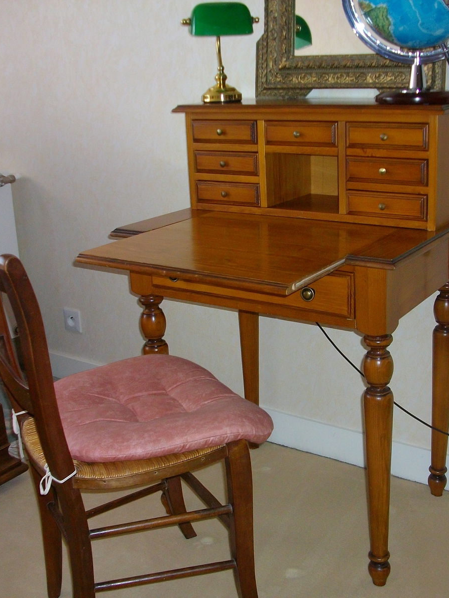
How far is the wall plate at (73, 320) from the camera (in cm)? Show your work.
Endpoints: (71, 308), (73, 331)
Actual size ~ 8.5 cm
Size in pixels = sqrt((73 - 71)**2 + (331 - 308)**2) = 23 px
Focal length ~ 740 px
Distance = focal length * actual size / size in pixels = 740 * 8.5 / 23 = 273.5 cm
